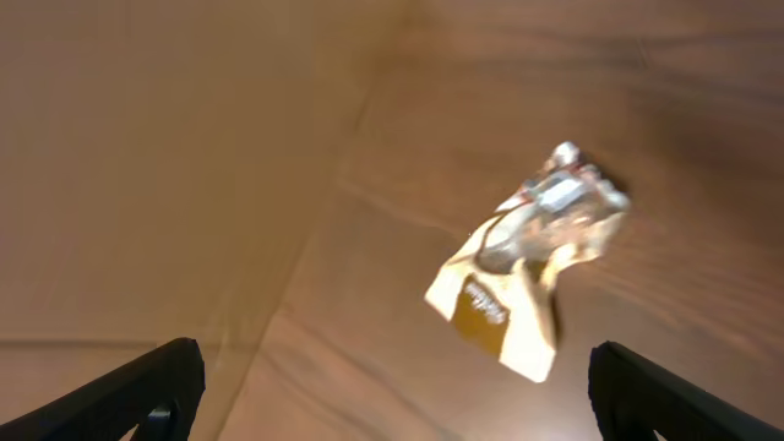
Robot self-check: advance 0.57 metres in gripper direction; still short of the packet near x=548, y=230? no
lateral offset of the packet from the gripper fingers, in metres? My estimate is 0.146 metres to the right.
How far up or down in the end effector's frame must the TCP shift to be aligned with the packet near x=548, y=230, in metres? It's 0.103 metres down.
